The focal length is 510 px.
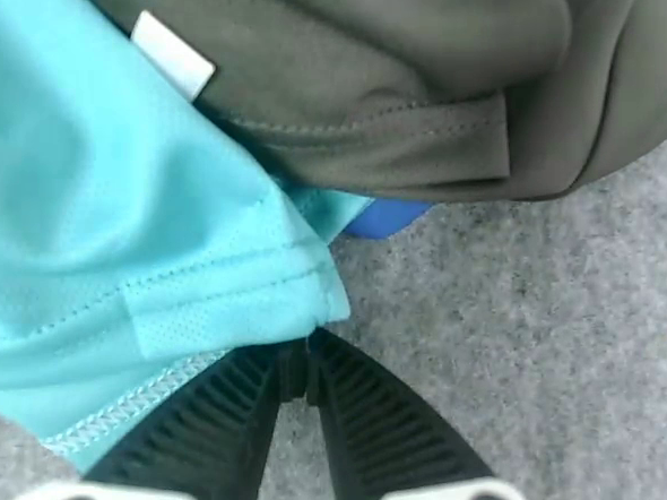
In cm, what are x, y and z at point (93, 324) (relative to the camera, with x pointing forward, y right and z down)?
(9.2, -4.3, 1.3)

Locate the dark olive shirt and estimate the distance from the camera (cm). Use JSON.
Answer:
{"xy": [397, 82], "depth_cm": 8.5}

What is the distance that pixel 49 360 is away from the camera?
0.092m

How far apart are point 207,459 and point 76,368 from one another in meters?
0.033

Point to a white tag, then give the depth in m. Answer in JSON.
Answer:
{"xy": [173, 57], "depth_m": 0.094}

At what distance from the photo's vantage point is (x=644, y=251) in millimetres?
142

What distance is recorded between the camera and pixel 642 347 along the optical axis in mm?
140

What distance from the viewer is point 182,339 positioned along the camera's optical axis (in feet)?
0.317

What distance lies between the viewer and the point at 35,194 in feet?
0.277

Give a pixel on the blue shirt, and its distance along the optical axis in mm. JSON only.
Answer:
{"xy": [386, 217], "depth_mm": 125}

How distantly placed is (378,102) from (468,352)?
0.078m

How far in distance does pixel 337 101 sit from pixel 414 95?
13 mm

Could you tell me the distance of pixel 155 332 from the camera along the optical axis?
9.6 centimetres

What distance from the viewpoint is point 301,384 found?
0.121 metres

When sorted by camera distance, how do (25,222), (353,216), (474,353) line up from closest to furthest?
1. (25,222)
2. (353,216)
3. (474,353)

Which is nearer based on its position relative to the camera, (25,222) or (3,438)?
(25,222)

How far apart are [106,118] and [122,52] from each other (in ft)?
0.039

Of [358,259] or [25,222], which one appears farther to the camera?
[358,259]

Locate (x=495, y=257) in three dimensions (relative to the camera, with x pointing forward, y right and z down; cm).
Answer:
(13.9, 4.4, 0.2)

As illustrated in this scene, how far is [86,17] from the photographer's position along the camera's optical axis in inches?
3.59
